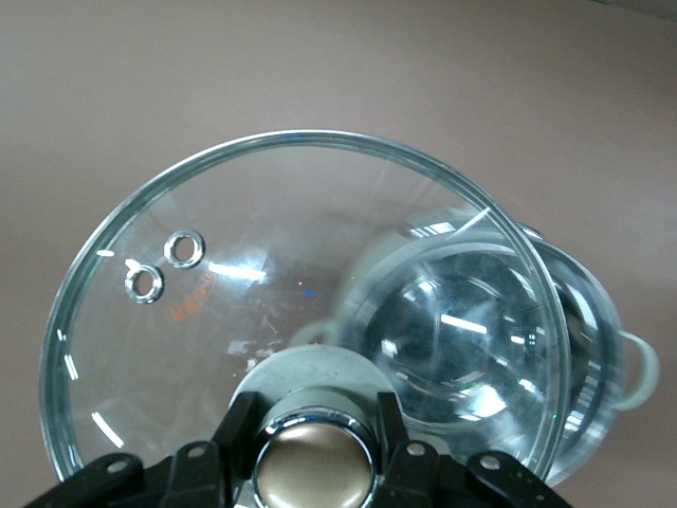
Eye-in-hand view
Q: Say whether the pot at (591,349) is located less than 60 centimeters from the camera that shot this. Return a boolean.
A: True
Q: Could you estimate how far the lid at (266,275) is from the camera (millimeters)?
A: 214 millimeters.
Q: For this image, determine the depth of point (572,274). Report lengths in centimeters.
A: It's roughly 35.9 centimeters from the lens.
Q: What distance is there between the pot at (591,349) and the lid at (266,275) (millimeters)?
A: Close to 308 millimeters.
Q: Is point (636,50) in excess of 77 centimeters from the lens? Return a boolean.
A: False
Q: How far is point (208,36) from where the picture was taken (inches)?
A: Point (208,36) sits about 16.6 inches away.
